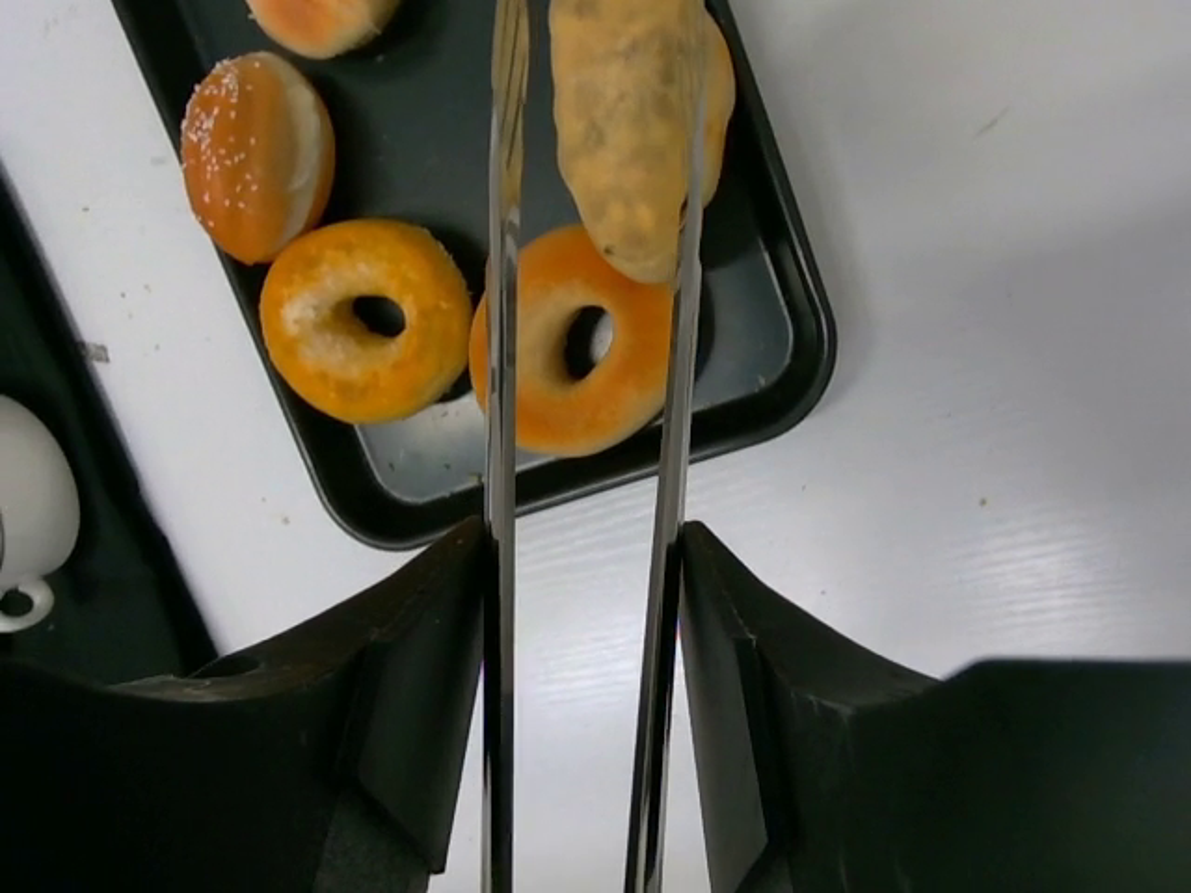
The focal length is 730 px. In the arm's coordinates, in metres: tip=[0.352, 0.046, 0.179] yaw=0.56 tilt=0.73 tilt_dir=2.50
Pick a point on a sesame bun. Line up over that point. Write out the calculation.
Sesame bun: pixel (257, 138)
Spot straight below the gripper: (721, 415)
Gap right in the image ≈ -0.178 m
Gap up in the image ≈ 0.108 m
Image right, in the arm's axes = (cos(yaw), sin(yaw)) = (cos(0.56), sin(0.56)) = (0.847, 0.531)
Image up, in the arm's axes = (-sin(yaw), cos(yaw)) = (-0.531, 0.847)
Move = gap right · image right + gap up · image up = -0.178 · (0.847, 0.531) + 0.108 · (-0.531, 0.847) = (-0.208, -0.003) m
Goal = tip + move = (0.352, 0.046) + (-0.208, -0.003) = (0.144, 0.043) m
Distance to move = √((-0.208)² + (-0.003)²) = 0.208 m
Lined up already (within 0.02 m)? 0.208 ≥ 0.02, so no
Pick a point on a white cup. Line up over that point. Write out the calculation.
White cup: pixel (40, 493)
Spot straight below the gripper: (721, 415)
Gap right in the image ≈ -0.344 m
Gap up in the image ≈ -0.053 m
Image right, in the arm's axes = (cos(yaw), sin(yaw)) = (cos(0.56), sin(0.56)) = (0.847, 0.531)
Image up, in the arm's axes = (-sin(yaw), cos(yaw)) = (-0.531, 0.847)
Move = gap right · image right + gap up · image up = -0.344 · (0.847, 0.531) + (-0.053) · (-0.531, 0.847) = (-0.263, -0.228) m
Goal = tip + move = (0.352, 0.046) + (-0.263, -0.228) = (0.089, -0.182) m
Distance to move = √((-0.263)² + (-0.228)²) = 0.348 m
Lined up already (within 0.02 m)? 0.348 ≥ 0.02, so no
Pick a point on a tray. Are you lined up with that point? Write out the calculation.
Tray: pixel (406, 97)
Spot straight below the gripper: (721, 415)
Gap right in the image ≈ -0.139 m
Gap up in the image ≈ 0.131 m
Image right, in the arm's axes = (cos(yaw), sin(yaw)) = (cos(0.56), sin(0.56)) = (0.847, 0.531)
Image up, in the arm's axes = (-sin(yaw), cos(yaw)) = (-0.531, 0.847)
Move = gap right · image right + gap up · image up = -0.139 · (0.847, 0.531) + 0.131 · (-0.531, 0.847) = (-0.187, 0.037) m
Goal = tip + move = (0.352, 0.046) + (-0.187, 0.037) = (0.165, 0.083) m
Distance to move = √((-0.187)² + 0.037²) = 0.191 m
Lined up (within 0.02 m)? 0.191 ≥ 0.02, so no
